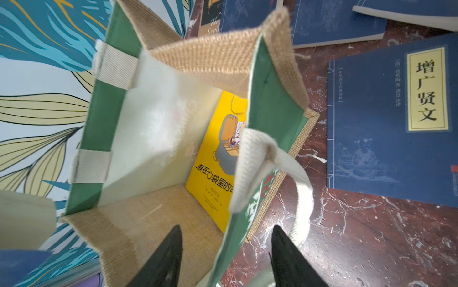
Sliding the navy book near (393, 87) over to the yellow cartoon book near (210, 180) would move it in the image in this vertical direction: down.
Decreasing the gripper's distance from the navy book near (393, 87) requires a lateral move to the right.
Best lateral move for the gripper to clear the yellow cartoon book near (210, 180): right.
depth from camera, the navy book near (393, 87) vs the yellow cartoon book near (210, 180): closer
